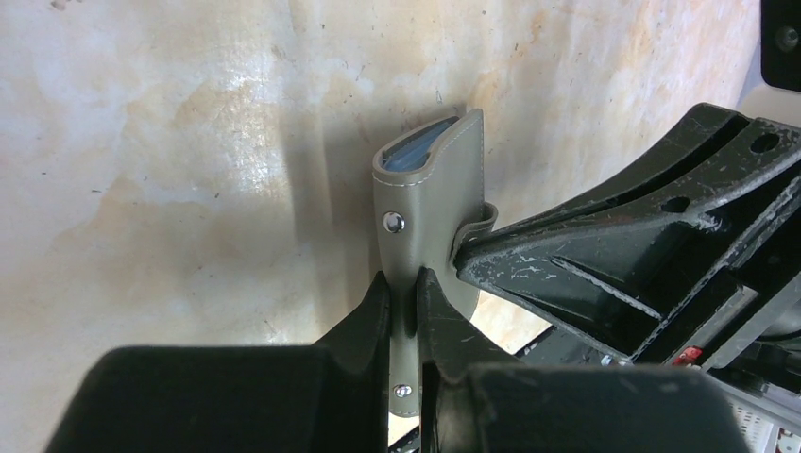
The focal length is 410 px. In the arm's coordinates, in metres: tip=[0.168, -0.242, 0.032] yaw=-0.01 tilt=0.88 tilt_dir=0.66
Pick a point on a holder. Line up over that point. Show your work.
Holder: pixel (429, 202)
Where the gripper would land: (370, 260)
Offset right in the picture ≈ -0.008 m (measured in the arm's xy plane; from this camera angle, the point appears right of the landing spot)
Offset up in the picture ≈ 0.035 m
Picture right, in the arm's axes = (cos(yaw), sin(yaw)) = (cos(-0.01), sin(-0.01)) = (1.000, -0.010)
Picture up, in the arm's axes = (-sin(yaw), cos(yaw)) = (0.010, 1.000)
Move = offset right * picture right + offset up * picture up = -0.008 * (1.000, -0.010) + 0.035 * (0.010, 1.000) = (-0.008, 0.035) m
Goal = tip + move = (0.168, -0.242) + (-0.008, 0.035) = (0.160, -0.207) m
Distance to move = sqrt((-0.008)^2 + 0.035^2) = 0.036 m
Lined up already (within 0.02 m)? 0.036 >= 0.02, so no
